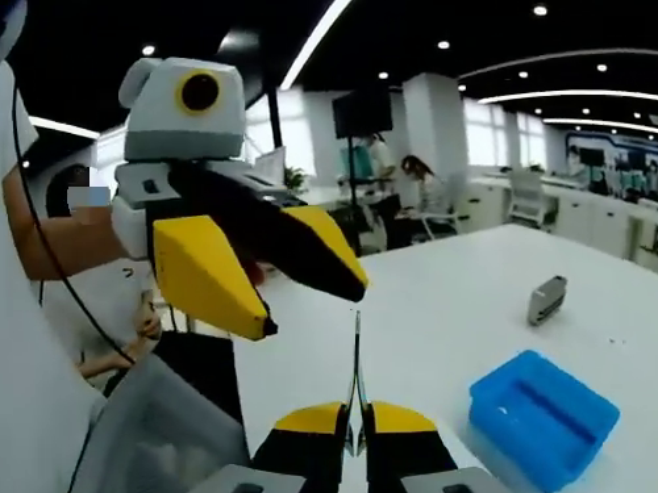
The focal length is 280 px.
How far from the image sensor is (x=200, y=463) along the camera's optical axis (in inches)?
8.00

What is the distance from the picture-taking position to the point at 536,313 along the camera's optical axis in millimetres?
379

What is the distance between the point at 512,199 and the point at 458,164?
66.17 inches

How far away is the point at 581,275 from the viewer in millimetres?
514

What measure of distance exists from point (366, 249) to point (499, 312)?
2038 millimetres

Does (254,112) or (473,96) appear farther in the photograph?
(473,96)

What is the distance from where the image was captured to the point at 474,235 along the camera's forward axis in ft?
3.066

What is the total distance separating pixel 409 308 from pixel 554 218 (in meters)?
2.666

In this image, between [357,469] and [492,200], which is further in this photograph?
[492,200]

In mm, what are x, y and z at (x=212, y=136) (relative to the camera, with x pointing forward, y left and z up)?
(141, 67, 64)

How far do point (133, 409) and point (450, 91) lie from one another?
4.771 m

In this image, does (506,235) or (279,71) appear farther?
(279,71)

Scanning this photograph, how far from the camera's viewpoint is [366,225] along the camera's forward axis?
252.0cm

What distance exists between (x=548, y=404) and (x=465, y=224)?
3668 mm

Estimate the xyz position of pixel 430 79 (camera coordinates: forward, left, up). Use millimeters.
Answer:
(3440, -1454, 2556)

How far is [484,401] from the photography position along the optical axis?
0.225 metres

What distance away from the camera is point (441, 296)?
55.5 cm

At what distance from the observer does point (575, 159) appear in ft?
11.530

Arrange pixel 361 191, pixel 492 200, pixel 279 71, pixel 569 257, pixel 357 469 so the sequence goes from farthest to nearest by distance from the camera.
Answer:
pixel 279 71, pixel 492 200, pixel 361 191, pixel 569 257, pixel 357 469

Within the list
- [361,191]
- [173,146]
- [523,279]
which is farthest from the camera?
[361,191]

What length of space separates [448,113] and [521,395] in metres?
4.404

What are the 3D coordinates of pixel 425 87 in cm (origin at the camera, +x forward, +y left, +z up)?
(350.5, -137.9, 242.6)

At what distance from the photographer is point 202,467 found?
0.200 metres
